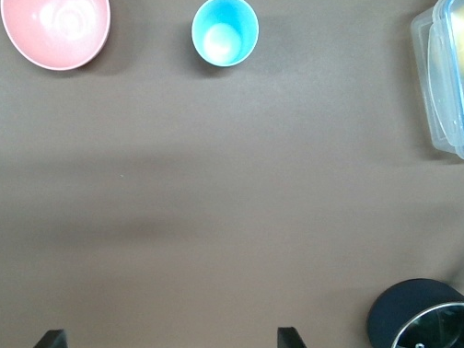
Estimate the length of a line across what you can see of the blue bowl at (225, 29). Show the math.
Physical size ≈ 8.4 cm
Opposite edges: (191, 31), (258, 31)
Apparent size = 258 − 191 = 67 px
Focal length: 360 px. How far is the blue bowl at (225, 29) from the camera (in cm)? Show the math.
Depth = focal length × physical size / apparent size = 360 × 8.4 / 67 = 45.1 cm
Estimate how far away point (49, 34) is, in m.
0.48
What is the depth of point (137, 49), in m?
0.49
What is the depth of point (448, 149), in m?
0.49
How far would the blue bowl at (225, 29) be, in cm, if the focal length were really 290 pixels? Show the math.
Depth = focal length × physical size / apparent size = 290 × 8.4 / 67 = 36.4 cm
